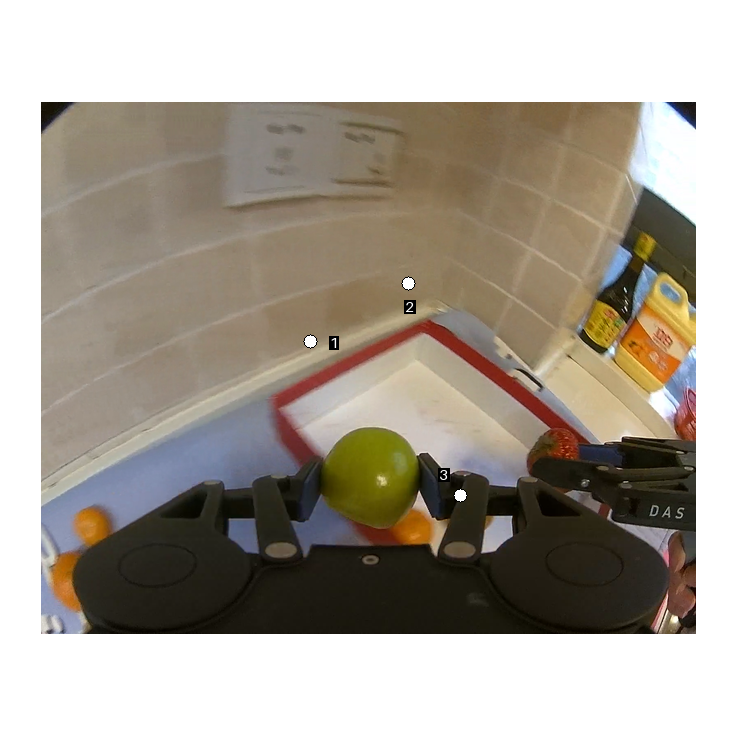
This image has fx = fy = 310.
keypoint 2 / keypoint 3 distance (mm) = 362
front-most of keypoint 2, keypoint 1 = keypoint 1
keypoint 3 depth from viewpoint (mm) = 91
